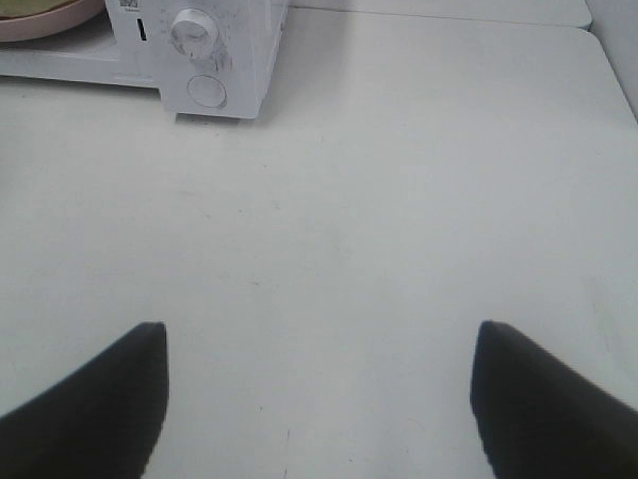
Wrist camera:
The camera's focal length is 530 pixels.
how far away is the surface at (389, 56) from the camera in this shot 619 mm
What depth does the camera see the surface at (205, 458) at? 342 mm
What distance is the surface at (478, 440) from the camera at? 352 mm
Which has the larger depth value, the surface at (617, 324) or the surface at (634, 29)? the surface at (634, 29)
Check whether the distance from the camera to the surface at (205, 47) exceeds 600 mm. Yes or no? no
